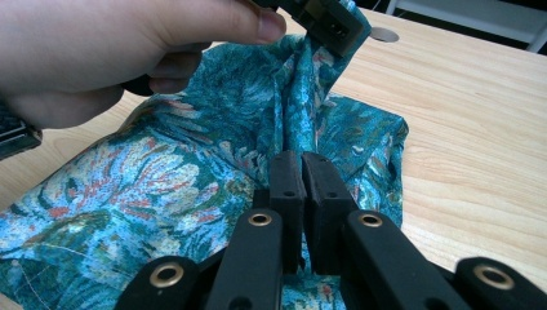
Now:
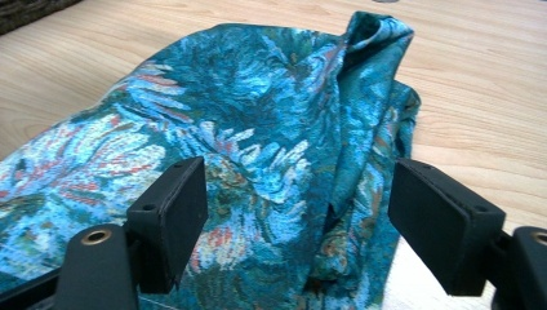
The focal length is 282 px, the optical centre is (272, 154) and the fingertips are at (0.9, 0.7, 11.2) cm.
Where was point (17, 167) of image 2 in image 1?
[68, 185]
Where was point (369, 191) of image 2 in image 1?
[369, 207]
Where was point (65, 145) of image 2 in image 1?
[109, 165]
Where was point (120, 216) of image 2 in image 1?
[166, 227]
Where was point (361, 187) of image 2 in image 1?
[362, 204]
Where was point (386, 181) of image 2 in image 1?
[381, 199]
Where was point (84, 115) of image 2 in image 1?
[119, 137]
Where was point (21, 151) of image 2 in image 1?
[66, 171]
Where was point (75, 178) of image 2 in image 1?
[130, 196]
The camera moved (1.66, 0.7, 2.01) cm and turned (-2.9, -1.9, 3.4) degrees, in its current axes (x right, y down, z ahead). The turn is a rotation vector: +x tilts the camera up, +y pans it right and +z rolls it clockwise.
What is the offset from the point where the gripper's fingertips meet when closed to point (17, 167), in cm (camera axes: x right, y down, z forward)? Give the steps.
Match in image 1: (68, 185)
Lens distortion: small
Corrected for the turn = (68, 185) rotated by (2.9, 1.9, -3.4) degrees = (85, 182)
Parallax in x = 85 - 17 = 68 px
Pixels from centre = 85 - 272 = -187 px
Depth = (focal length * move right - pixels from centre * move ahead) / parallax = (282 * 1.66 - (-187) * 2.01) / 68 = (468.12 - (-375.87)) / 68 = 843.99 / 68 = 12.4 cm
Right of the camera ~ -11.4 cm
Down from the camera ~ 0.6 cm
From the fingertips = (right, down, depth) - fingertips = (-11.4, 0.6, 12.4) - (0.9, 0.7, 11.2) = (-12.3, -0.1, 1.2) cm
Between the fingers? no
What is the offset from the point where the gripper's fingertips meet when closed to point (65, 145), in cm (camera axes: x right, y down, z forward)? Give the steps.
Match in image 1: (109, 165)
Lens distortion: small
Corrected for the turn = (109, 165) rotated by (2.9, 1.9, -3.4) degrees = (122, 160)
Parallax in x = 122 - 65 = 57 px
Pixels from centre = 122 - 272 = -150 px
Depth = (focal length * move right - pixels from centre * move ahead) / parallax = (282 * 1.66 - (-150) * 2.01) / 57 = (468.12 - (-301.5)) / 57 = 769.62 / 57 = 13.5 cm
Right of the camera ~ -10.1 cm
Down from the camera ~ -0.5 cm
From the fingertips = (right, down, depth) - fingertips = (-10.1, -0.5, 13.5) - (0.9, 0.7, 11.2) = (-11.0, -1.2, 2.3) cm
Between the fingers? no
